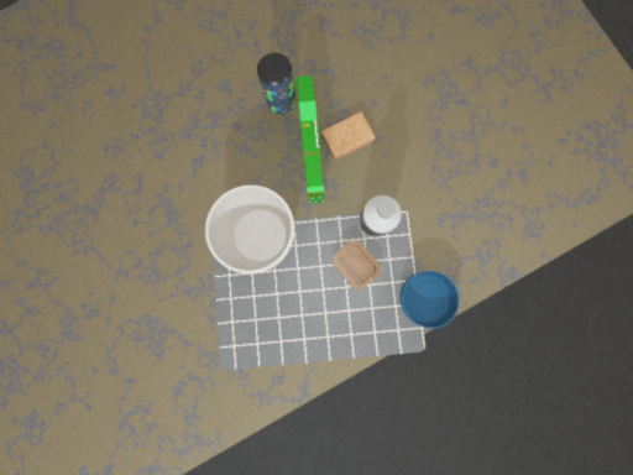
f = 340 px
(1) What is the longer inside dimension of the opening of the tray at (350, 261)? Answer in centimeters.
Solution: 7.2
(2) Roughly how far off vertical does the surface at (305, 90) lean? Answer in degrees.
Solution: 90
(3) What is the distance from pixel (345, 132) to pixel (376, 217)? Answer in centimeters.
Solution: 22.9
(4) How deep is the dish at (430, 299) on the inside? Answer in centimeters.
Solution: 3.6
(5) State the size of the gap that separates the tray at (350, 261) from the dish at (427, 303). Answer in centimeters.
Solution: 5.2
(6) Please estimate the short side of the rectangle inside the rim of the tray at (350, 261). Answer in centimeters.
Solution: 5.4
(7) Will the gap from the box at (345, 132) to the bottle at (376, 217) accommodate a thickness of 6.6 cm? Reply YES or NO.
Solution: YES
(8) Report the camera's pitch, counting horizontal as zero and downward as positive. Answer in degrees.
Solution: 84
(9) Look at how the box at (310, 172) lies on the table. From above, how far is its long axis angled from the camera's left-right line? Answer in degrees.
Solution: 85
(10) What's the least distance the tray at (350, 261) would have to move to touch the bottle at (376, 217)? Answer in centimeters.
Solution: 2.2
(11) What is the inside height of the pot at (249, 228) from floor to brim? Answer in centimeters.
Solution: 10.2
